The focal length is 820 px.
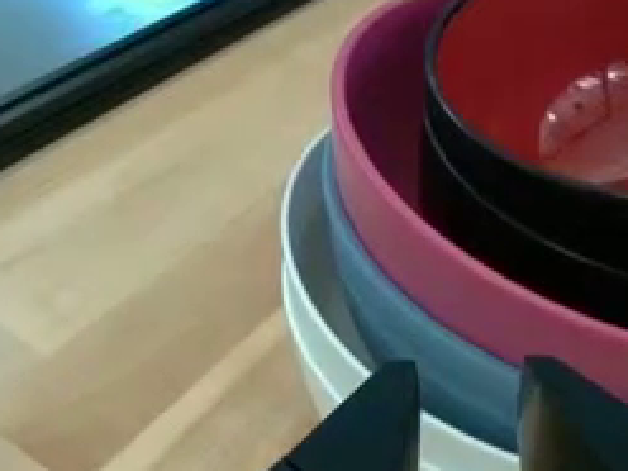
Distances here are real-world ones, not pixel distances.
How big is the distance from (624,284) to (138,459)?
0.16m

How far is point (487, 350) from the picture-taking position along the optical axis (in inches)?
6.24

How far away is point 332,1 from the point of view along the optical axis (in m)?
0.49

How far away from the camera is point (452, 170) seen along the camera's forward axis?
0.562 feet

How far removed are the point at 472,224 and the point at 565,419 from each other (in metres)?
0.09

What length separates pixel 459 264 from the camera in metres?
0.15

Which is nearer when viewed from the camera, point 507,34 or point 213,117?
point 507,34

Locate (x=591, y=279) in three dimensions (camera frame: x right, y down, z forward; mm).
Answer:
(54, 9, 154)

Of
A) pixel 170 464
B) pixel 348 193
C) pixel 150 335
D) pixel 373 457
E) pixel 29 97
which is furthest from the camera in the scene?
pixel 29 97

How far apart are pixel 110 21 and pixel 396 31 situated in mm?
2143

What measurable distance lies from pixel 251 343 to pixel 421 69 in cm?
11.3

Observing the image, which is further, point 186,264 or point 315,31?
point 315,31

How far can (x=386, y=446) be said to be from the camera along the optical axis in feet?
0.26

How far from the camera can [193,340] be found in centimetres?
28.6

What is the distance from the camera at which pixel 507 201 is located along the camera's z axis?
159mm

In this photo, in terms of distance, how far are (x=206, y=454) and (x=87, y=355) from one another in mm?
59

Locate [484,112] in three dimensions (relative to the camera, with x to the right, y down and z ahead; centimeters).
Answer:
(4.6, -3.3, 21.7)

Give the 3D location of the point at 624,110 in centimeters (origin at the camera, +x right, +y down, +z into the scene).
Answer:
(8.6, -3.5, 22.0)

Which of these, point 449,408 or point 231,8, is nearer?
point 449,408

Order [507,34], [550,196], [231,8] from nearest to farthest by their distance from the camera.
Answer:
[550,196] < [507,34] < [231,8]

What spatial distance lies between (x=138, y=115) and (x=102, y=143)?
0.087 ft

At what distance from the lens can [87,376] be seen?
0.901ft

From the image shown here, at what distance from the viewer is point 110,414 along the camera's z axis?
263 millimetres
